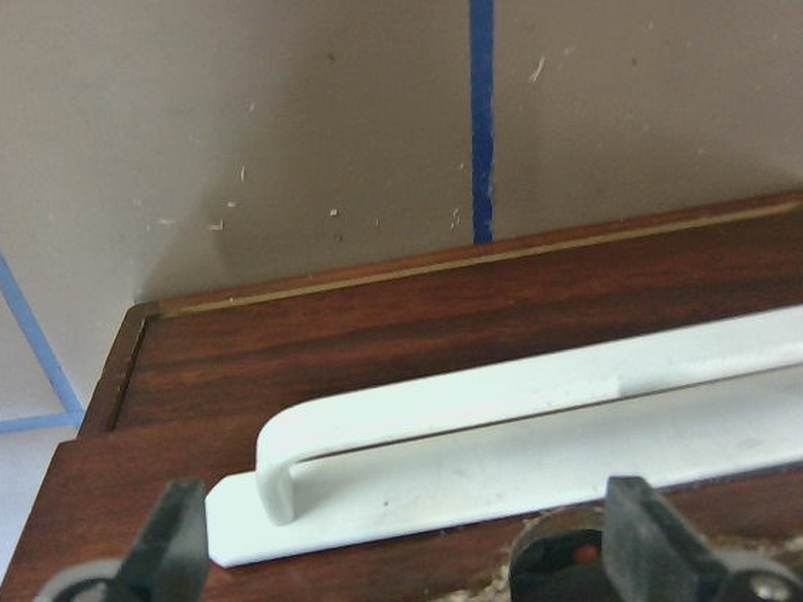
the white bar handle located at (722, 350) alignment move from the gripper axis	7.9 centimetres right, 2.9 centimetres up
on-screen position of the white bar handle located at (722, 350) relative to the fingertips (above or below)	above
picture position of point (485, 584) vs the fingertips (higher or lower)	lower
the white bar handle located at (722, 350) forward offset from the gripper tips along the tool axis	1.5 centimetres
